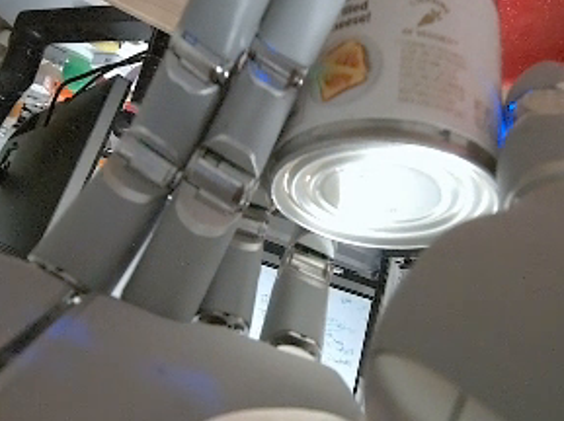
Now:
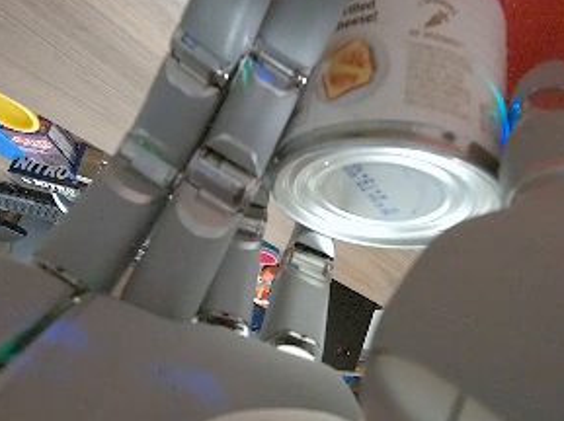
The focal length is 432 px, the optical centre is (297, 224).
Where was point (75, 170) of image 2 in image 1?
hidden
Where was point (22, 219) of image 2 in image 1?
hidden
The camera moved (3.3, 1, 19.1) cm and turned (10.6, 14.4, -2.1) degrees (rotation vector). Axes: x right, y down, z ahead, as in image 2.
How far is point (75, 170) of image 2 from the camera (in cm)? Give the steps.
Match in image 1: hidden, so can't triangulate
Estimated depth ≈ 67.1 cm
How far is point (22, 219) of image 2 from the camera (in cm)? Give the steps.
Match in image 1: hidden, so can't triangulate
Estimated depth ≈ 131.4 cm
